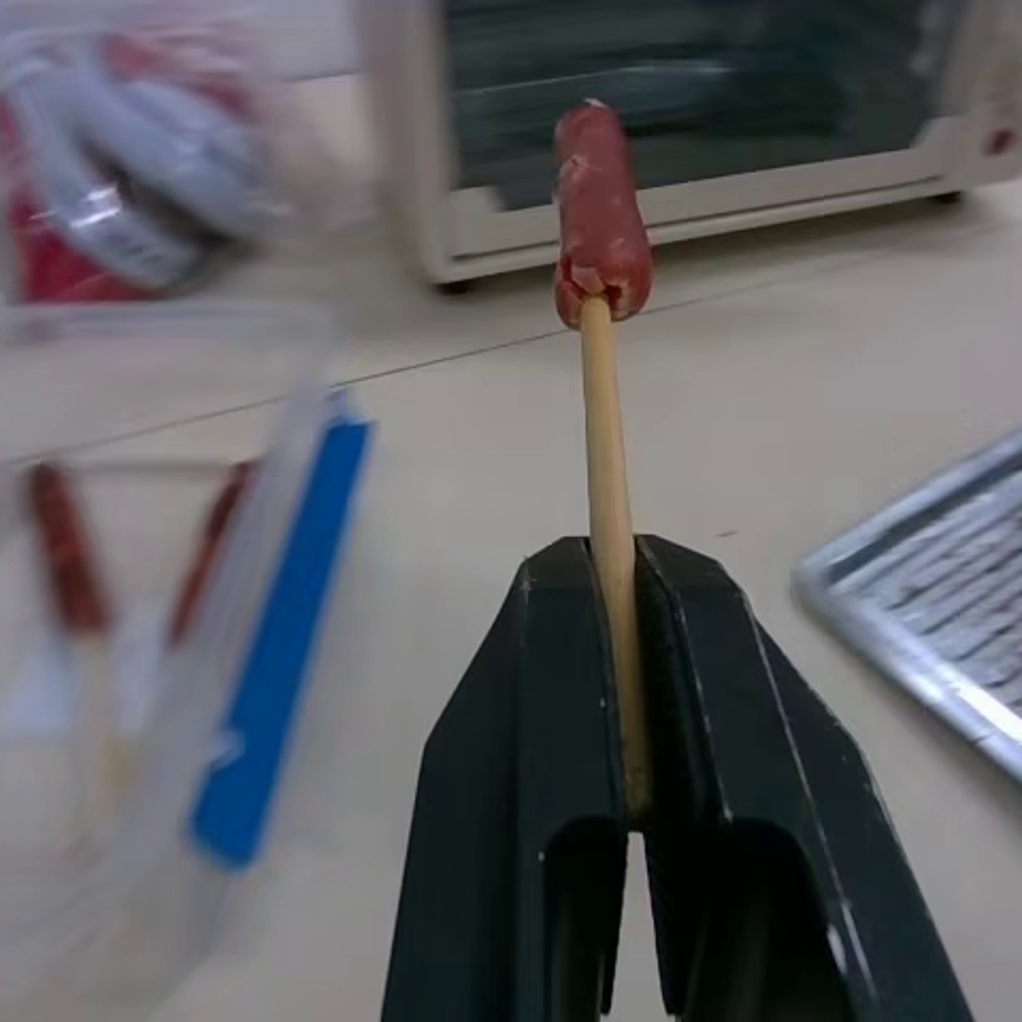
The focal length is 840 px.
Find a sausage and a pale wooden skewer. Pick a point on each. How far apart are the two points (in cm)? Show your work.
Sausage: at (605, 250), depth: about 12.3 cm
Pale wooden skewer: at (610, 516), depth: about 9.5 cm
Difference in the image plane: about 3.9 cm
Depth difference = 12.3 - 9.5 = 2.8 cm
Straight-line distance = sqrt(difference in the image plane^2 + depth difference^2) = sqrt(3.9^2 + 2.8^2) = 4.8 cm
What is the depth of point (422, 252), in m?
0.352
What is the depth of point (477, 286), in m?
0.396
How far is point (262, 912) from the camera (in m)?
0.191
